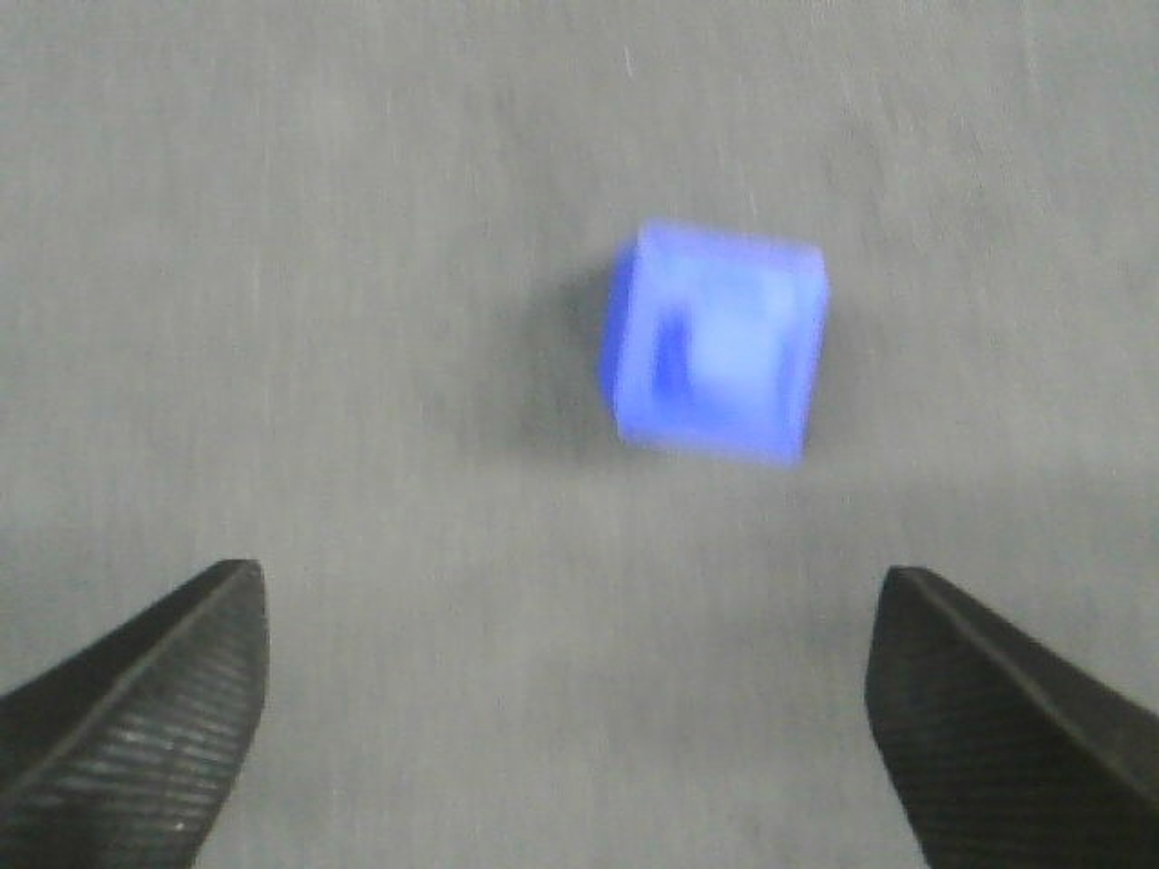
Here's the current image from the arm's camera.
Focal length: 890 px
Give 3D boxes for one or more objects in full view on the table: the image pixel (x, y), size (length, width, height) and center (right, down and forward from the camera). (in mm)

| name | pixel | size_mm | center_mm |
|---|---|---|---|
| blue cube | [714, 341] | [65, 61, 86] | [40, -29, 246] |

